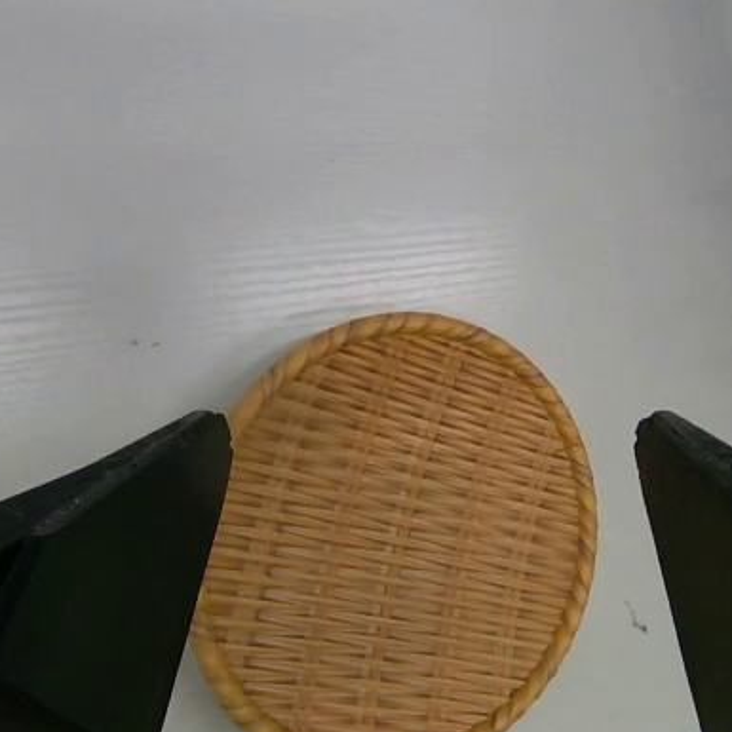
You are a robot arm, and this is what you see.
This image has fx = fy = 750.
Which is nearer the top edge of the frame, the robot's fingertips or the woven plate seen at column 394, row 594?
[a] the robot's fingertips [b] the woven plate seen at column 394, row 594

a

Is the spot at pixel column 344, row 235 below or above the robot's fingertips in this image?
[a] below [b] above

b

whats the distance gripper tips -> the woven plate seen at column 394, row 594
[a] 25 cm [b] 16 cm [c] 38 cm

b

